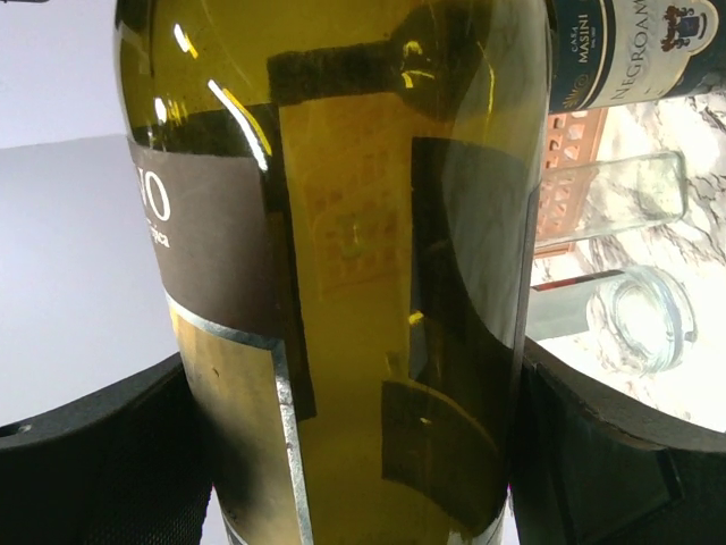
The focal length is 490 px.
Depth to the point at (72, 150), please. Report lengths in metres.
0.788
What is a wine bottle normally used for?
It is used for storing and pouring wine.
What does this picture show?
A greenish-yellow glass bottle is seen close up between dark gripper fingers, with another wine bottle, clear glass items and an orange-brown brick-like object with holes behind it.
what depth is the point at (674, 315) at
Report lengths in metres.
0.363
At what distance from the camera does the dark bottle at (686, 28) appear, in metres?
0.246
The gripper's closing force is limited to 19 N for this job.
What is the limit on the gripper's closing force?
The closing force is limited to 19 N.
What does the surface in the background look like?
It is a white surface with grey marble-like veins.
Based on this photo, what's the distance between the point at (259, 93) and the dark bottle at (686, 28), in metres?
0.277
